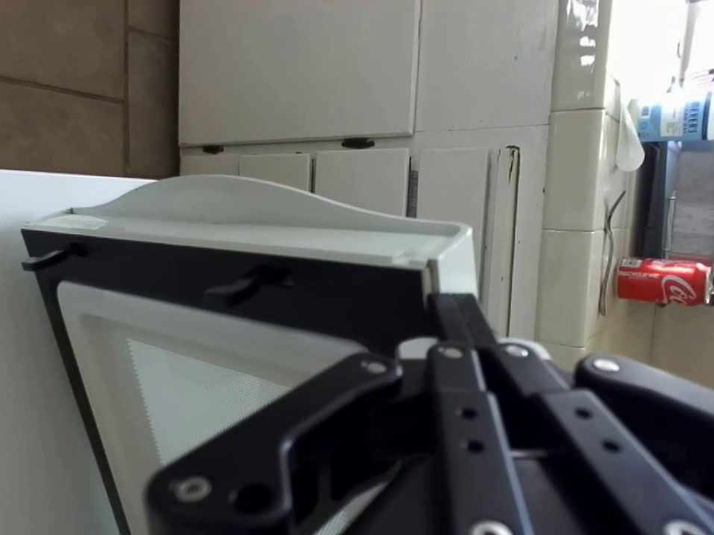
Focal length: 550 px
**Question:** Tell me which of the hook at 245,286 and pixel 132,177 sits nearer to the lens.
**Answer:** The hook at 245,286 is in front.

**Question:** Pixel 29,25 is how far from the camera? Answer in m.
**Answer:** 1.01 metres or so.

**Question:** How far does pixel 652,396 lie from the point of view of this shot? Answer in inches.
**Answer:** The depth is 4 inches.

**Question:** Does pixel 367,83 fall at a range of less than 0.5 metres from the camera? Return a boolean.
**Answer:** False

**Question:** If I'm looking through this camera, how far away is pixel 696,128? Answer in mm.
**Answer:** I'd estimate 865 millimetres.

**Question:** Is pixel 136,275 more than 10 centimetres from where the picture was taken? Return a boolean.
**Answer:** True

